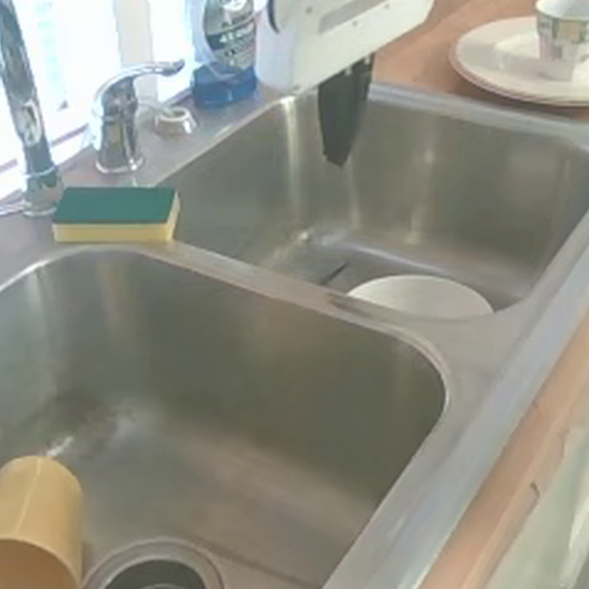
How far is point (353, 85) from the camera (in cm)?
77.2
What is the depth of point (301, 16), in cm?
66.4
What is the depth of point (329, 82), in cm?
76.5
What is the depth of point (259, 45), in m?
0.688
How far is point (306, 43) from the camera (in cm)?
68.1
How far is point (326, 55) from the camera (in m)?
0.708
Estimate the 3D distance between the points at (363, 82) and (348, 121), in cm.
3.4
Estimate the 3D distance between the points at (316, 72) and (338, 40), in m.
0.031
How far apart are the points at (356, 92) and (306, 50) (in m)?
0.106
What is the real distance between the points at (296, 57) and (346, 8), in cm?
6.5
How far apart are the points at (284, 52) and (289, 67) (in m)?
0.011
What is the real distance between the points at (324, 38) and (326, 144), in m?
0.130
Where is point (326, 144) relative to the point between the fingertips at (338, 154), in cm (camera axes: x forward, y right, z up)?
-1.0, -1.1, 0.7
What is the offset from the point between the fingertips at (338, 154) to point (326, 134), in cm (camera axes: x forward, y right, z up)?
-1.8, -1.1, 1.4
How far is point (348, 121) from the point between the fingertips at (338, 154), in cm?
3.9
